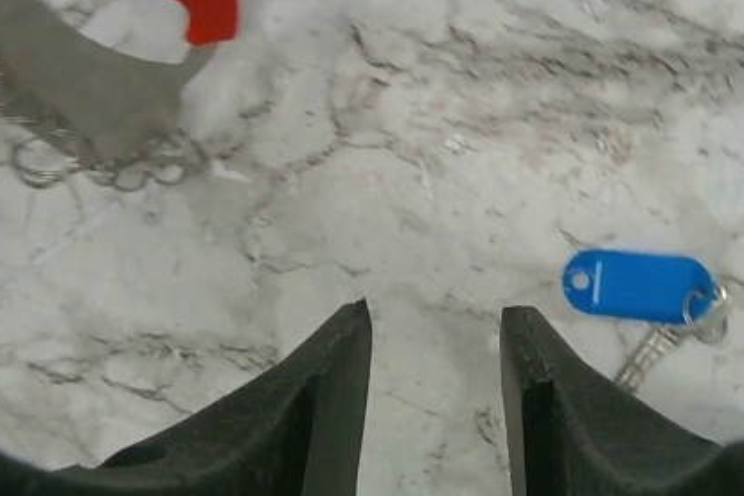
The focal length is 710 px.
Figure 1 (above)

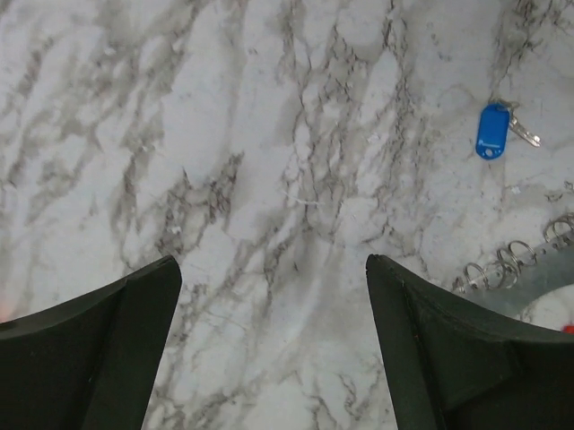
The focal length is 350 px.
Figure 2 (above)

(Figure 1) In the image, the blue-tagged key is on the right.
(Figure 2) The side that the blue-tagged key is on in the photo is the right.
